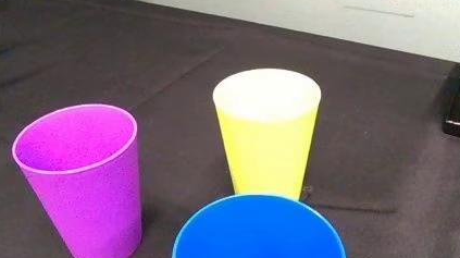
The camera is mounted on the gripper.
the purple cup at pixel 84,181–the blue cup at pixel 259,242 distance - 8.8 centimeters
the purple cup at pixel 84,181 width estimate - 5.7 centimeters
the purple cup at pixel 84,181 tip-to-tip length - 9.2 centimeters
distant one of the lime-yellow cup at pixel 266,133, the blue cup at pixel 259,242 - the lime-yellow cup
